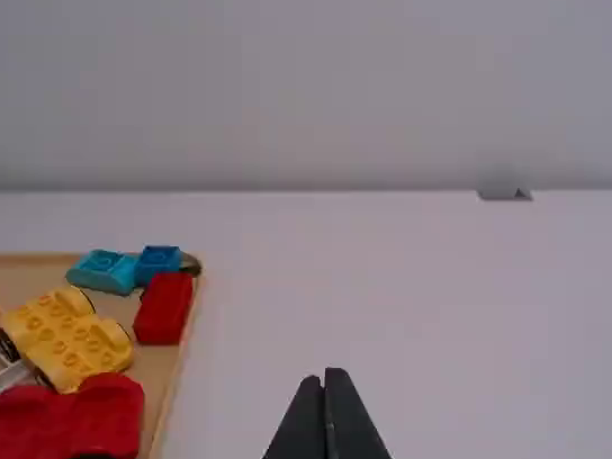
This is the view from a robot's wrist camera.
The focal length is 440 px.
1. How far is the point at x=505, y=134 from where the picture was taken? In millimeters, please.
Somewhere near 558 mm.
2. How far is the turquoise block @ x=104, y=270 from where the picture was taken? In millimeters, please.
Somewhere near 395 mm.
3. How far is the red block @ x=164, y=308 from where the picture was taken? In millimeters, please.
Somewhere near 355 mm.
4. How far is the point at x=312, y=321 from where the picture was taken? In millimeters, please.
Somewhere near 370 mm.
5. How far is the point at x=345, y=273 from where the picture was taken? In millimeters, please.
Somewhere near 423 mm.
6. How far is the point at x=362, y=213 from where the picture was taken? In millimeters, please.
Somewhere near 520 mm.
